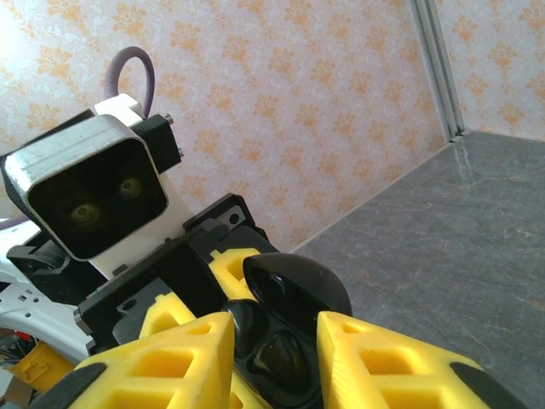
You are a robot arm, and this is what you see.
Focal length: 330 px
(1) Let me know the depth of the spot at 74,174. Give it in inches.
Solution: 4.3 inches
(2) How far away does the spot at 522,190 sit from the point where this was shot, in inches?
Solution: 21.8 inches
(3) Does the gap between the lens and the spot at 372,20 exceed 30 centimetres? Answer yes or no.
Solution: yes
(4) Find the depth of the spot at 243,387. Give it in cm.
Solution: 10.3 centimetres
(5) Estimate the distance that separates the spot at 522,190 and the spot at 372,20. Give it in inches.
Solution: 17.6 inches
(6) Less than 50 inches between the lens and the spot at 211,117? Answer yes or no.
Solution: yes
